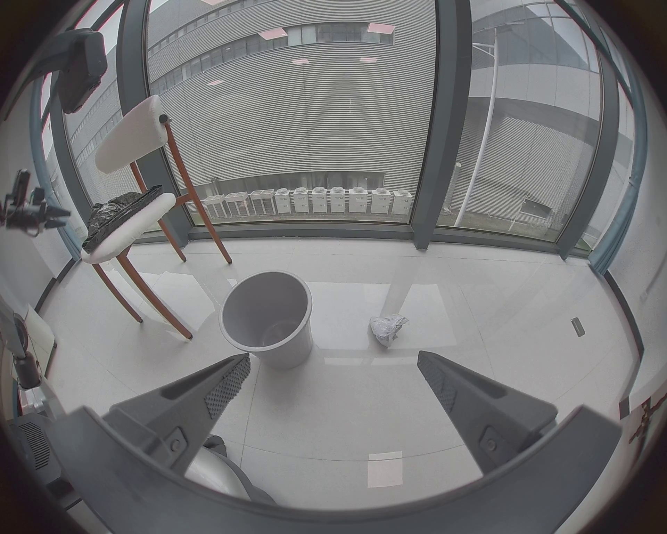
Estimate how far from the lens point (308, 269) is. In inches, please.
Looks like 32.0 in.

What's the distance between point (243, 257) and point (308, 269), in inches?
Just about 14.5 in.

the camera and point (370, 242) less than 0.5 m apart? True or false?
false

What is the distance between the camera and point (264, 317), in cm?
56.8 cm from the camera.

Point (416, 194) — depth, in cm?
Its depth is about 85.3 cm.

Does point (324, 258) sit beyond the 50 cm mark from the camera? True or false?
true

